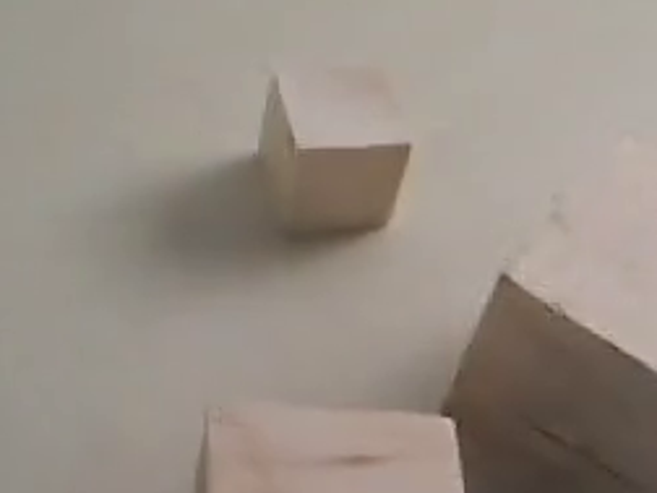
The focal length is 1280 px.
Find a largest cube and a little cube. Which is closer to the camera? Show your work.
Largest cube: pixel (640, 358), depth ~ 32.3 cm
Little cube: pixel (332, 134), depth ~ 40.2 cm
Depths: 32.3 < 40.2
Closer: largest cube
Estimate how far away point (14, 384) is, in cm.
36.4
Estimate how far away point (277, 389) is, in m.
0.384
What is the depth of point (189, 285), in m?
0.401
